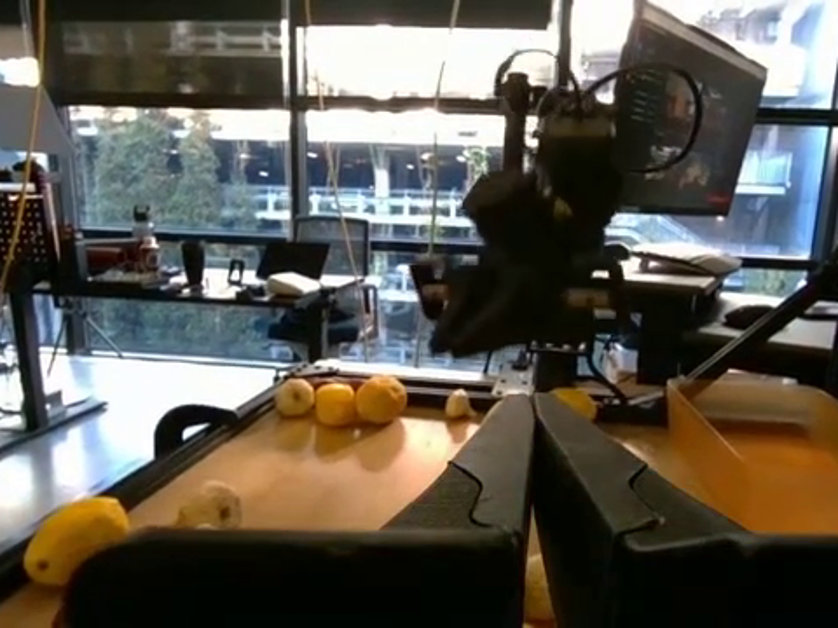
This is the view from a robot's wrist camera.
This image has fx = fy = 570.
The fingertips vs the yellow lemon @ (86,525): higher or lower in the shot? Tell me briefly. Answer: In the shot, the fingertips appear higher than the yellow lemon @ (86,525).
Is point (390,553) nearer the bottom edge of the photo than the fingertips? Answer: Yes.
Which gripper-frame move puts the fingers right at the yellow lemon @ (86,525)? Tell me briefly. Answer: The move is 284 millimeters to the left, 210 millimeters down and 217 millimeters forward.
